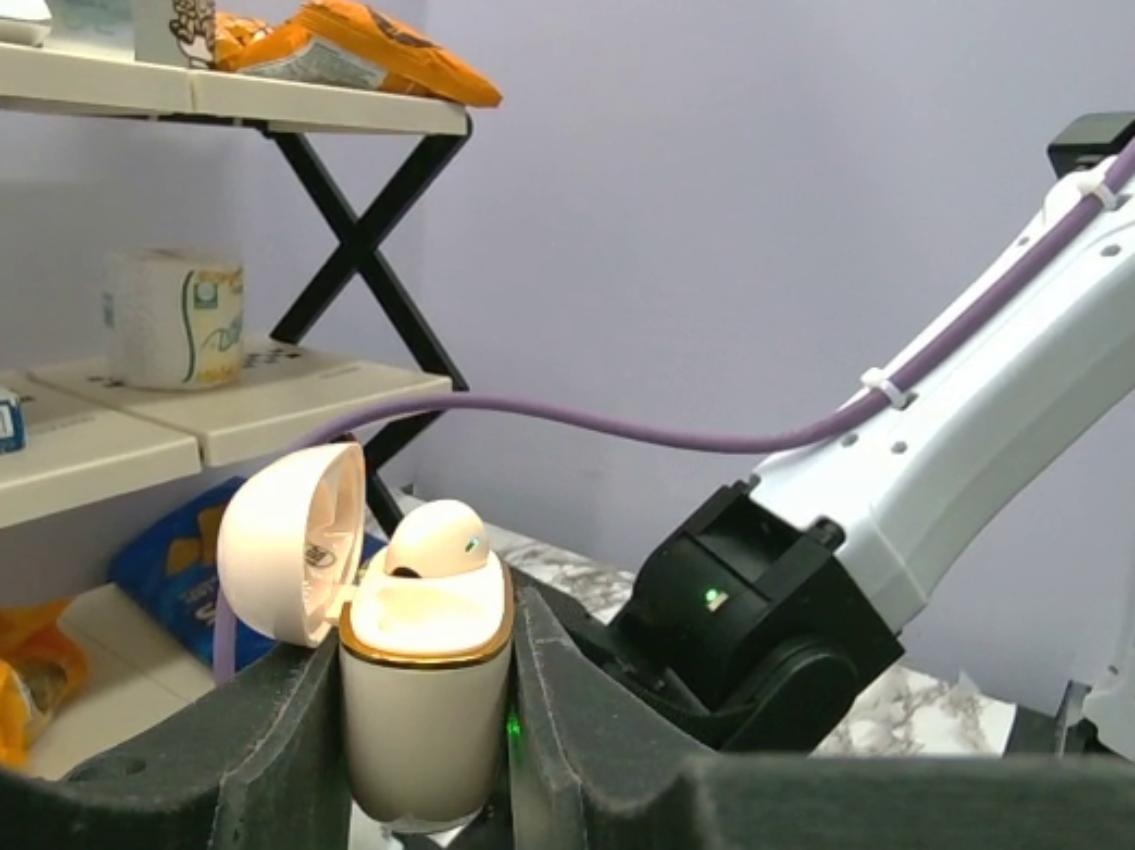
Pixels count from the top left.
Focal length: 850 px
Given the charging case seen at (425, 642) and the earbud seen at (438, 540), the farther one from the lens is the earbud.
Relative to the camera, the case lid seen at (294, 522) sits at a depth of 11 cm.
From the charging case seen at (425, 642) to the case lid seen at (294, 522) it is 2 cm.
